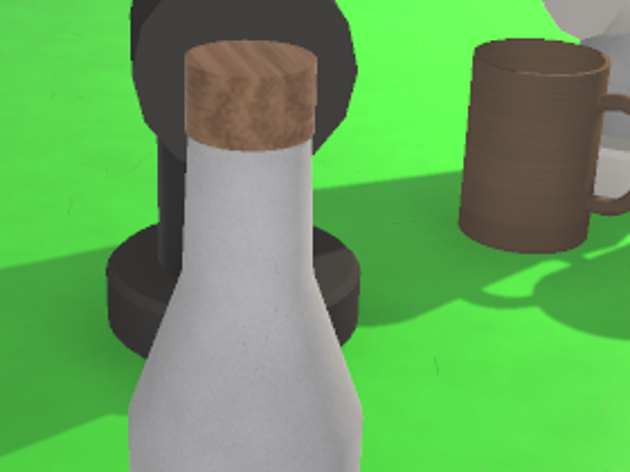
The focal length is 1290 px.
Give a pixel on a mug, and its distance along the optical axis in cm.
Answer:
(543,144), 73.0 cm

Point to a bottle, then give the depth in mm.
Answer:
(244, 459), 301 mm

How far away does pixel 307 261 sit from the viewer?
12.00 inches

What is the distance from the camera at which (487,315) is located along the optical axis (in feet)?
2.244

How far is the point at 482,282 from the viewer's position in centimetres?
72.1

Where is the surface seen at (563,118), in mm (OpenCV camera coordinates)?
(139, -66, 725)

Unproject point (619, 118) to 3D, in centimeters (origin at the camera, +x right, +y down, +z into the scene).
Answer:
(19.8, -7.7, 84.2)

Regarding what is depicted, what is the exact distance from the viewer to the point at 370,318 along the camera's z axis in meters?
0.677

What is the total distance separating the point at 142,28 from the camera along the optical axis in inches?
21.54

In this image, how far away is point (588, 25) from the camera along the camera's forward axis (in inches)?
32.09

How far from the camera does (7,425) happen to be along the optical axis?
1.867 ft

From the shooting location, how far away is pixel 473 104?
29.60 inches
